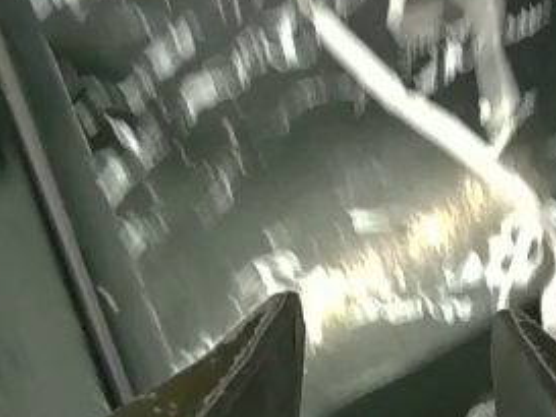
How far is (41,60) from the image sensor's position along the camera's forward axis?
0.483 metres

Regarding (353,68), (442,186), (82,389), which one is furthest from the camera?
(82,389)

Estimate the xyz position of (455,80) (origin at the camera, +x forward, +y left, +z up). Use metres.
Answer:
(0.354, -0.080, 0.058)

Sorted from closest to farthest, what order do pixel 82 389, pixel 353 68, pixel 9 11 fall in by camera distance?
pixel 353 68 → pixel 82 389 → pixel 9 11

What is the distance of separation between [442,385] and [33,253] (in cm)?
25.5

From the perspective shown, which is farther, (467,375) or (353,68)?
(353,68)

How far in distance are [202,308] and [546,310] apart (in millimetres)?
176

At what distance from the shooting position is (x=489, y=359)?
0.957 ft

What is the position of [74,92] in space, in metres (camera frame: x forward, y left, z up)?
(0.466, 0.111, 0.064)

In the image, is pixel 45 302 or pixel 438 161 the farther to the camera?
pixel 45 302

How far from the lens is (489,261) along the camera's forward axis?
33.2 centimetres

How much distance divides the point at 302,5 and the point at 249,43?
0.034 meters

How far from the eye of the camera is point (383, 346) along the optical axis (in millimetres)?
349

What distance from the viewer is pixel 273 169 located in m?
0.393

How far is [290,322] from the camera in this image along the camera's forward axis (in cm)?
15.1

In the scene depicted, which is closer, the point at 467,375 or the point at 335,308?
the point at 467,375

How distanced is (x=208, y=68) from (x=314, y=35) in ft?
0.202

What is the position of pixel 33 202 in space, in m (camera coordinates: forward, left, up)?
(0.466, 0.133, 0.003)

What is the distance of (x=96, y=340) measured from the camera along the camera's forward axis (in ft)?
1.415

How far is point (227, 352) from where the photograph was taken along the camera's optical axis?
0.119 metres

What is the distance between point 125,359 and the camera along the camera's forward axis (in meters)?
0.420

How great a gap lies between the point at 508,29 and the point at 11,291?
0.298 meters

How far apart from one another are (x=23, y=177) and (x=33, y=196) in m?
0.013
